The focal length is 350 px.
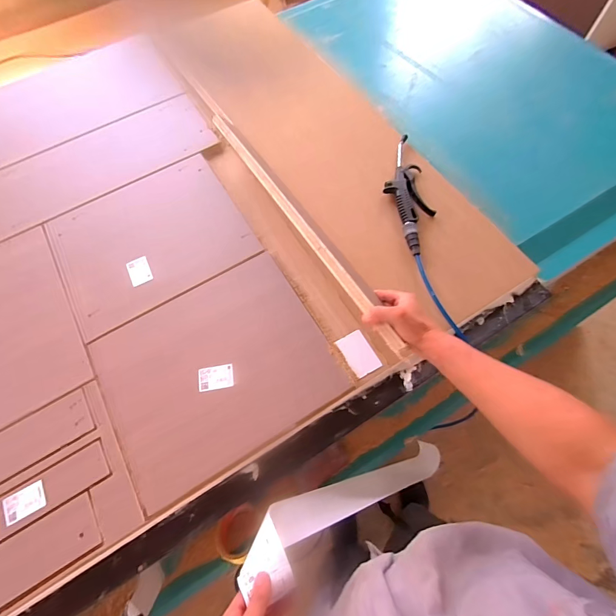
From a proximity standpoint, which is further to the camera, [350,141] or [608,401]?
[608,401]

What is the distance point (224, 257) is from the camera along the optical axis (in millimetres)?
738

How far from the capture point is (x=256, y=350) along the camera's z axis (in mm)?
716

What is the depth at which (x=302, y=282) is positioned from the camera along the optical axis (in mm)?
705

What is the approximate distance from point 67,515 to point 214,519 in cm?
22.7

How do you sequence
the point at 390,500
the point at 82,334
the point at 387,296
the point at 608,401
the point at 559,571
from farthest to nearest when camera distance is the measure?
the point at 608,401 > the point at 390,500 > the point at 82,334 > the point at 387,296 > the point at 559,571

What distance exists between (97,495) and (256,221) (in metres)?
0.572

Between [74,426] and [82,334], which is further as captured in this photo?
[82,334]

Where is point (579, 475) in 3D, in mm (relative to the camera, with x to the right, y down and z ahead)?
(263, 162, 334)

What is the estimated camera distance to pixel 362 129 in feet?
2.876

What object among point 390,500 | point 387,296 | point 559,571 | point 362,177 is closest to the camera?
point 559,571

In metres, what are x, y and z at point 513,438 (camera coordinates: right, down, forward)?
(0.232, 0.147, 0.389)

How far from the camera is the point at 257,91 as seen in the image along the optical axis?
925 mm

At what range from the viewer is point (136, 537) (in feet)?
1.742

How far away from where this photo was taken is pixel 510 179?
46.51 inches

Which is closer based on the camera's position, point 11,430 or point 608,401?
point 11,430

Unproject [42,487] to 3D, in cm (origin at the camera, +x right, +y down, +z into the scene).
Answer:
(-43.0, 29.0, 55.9)

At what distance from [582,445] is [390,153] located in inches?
28.37

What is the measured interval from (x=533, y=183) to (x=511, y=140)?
161mm

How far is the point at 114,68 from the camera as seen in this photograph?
1.023 m

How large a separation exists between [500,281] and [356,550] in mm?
1153

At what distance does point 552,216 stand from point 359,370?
35.99 inches

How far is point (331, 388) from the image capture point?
0.677 meters
